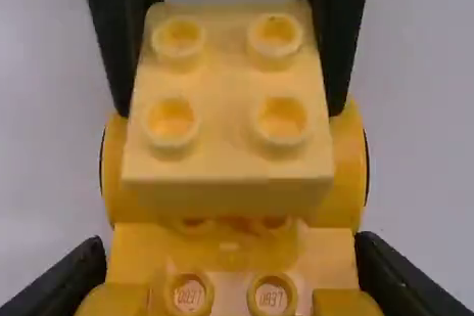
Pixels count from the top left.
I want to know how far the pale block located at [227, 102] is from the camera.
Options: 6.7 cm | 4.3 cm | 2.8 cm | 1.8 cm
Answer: 6.7 cm
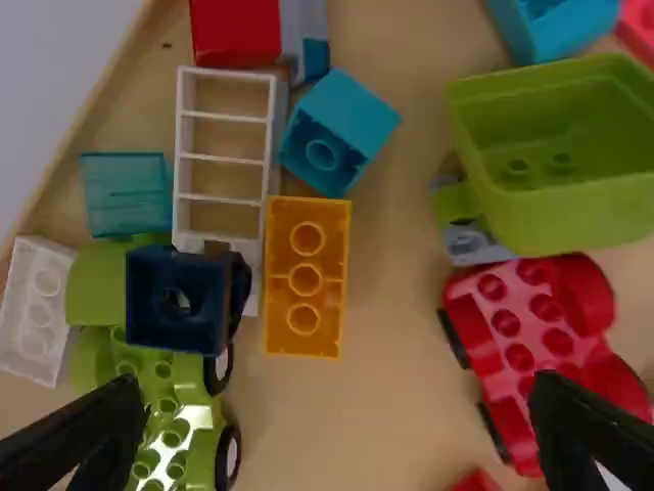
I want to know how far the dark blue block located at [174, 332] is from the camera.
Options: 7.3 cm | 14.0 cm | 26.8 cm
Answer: 14.0 cm
